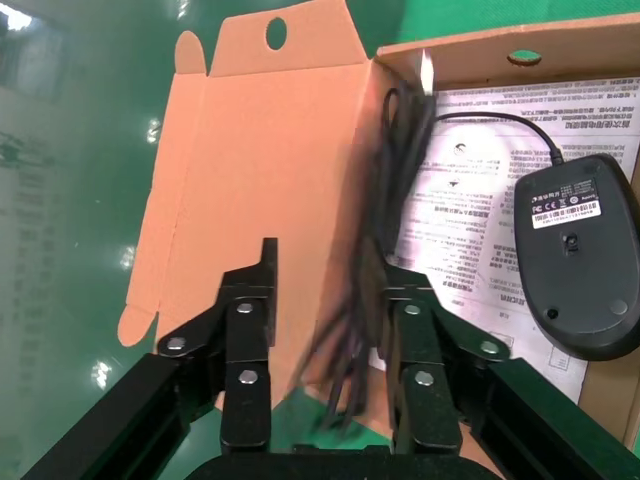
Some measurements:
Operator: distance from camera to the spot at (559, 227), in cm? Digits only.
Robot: 22.7
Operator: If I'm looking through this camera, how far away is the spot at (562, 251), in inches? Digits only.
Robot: 8.8
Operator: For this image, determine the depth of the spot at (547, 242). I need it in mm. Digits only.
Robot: 230
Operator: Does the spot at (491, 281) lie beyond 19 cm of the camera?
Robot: yep
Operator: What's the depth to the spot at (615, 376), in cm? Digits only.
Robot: 22.4
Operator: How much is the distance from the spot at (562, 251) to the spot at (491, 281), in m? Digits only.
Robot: 0.048
